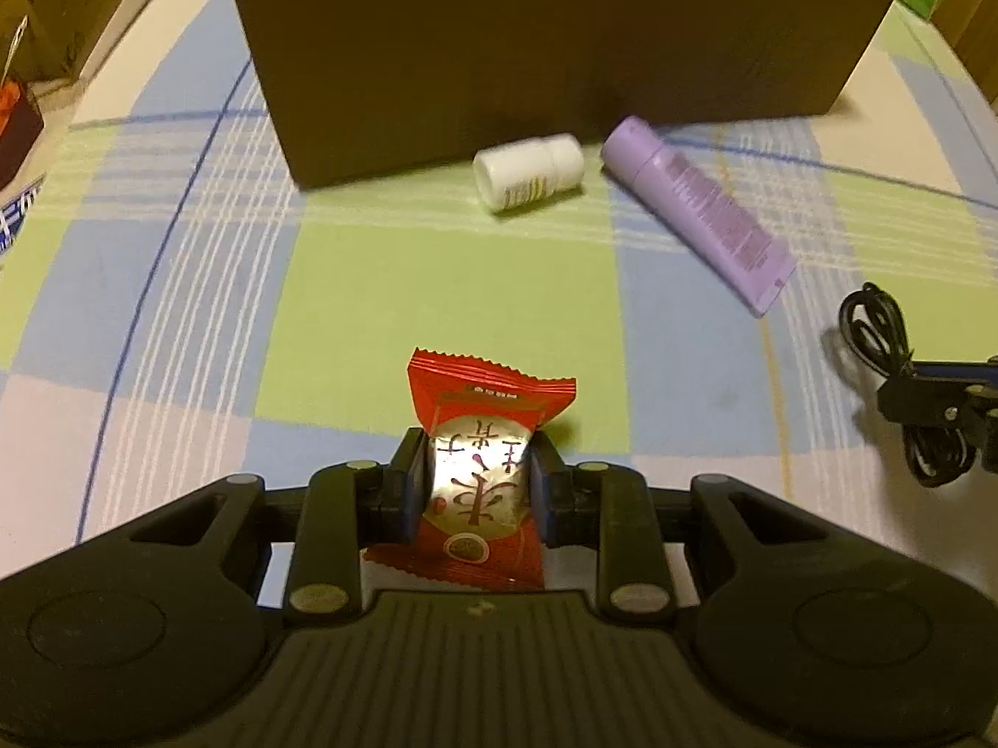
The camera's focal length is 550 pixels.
the white pill bottle grasp width:
29 mm
front-most of the purple tube, the red snack packet:
the red snack packet
depth of the brown cardboard box:
215 mm
the white pill bottle z-depth:
234 mm
